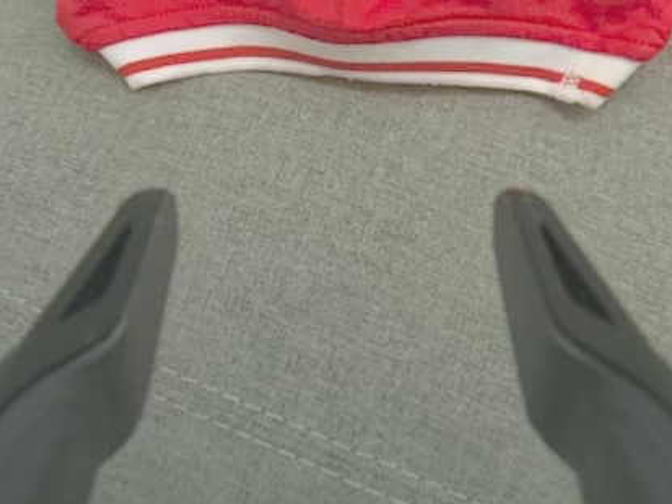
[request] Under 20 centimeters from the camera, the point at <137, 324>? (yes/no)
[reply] Yes
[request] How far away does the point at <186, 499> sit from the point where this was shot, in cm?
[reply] About 23.4 centimeters.
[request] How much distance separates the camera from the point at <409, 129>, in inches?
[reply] The depth is 9.4 inches.
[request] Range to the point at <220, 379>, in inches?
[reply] About 8.7 inches.
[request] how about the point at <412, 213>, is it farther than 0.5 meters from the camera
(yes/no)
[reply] No
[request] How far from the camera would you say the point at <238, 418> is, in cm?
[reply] 22.1 centimeters.
